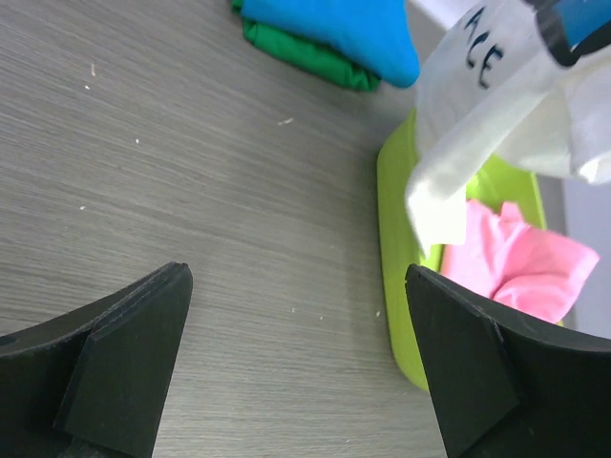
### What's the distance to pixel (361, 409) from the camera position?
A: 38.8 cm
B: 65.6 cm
A

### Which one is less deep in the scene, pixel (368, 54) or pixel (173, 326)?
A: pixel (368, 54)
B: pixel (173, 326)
B

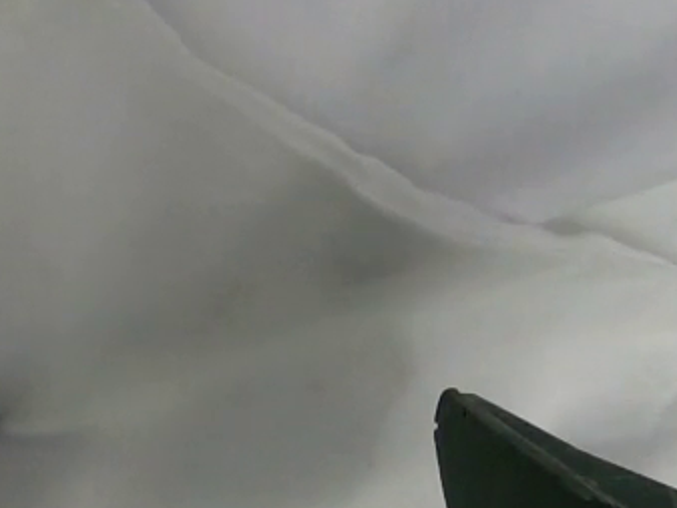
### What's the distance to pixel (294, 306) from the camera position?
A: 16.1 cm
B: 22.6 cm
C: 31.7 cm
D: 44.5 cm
A

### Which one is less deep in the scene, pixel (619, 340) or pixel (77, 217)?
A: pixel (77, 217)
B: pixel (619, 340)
A

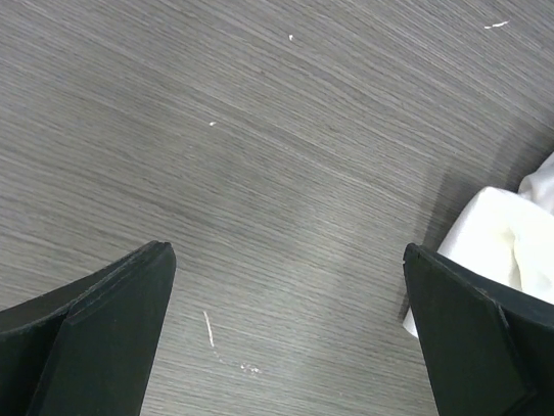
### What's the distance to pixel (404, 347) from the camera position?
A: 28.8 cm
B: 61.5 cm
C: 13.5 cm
A

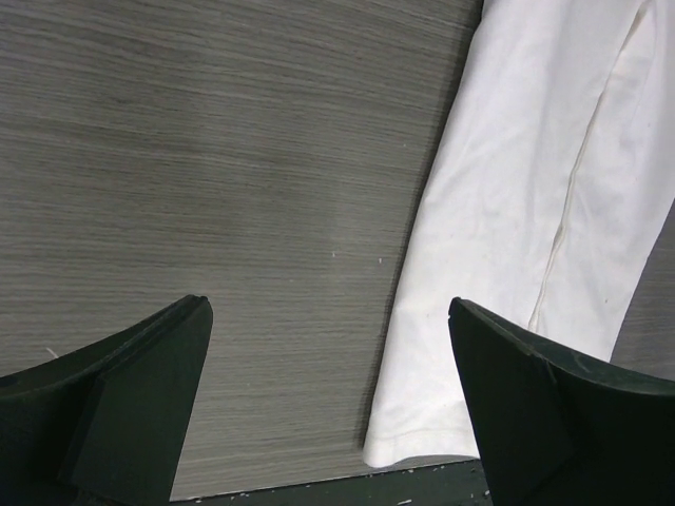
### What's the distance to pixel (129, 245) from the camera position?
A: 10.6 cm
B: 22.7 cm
B

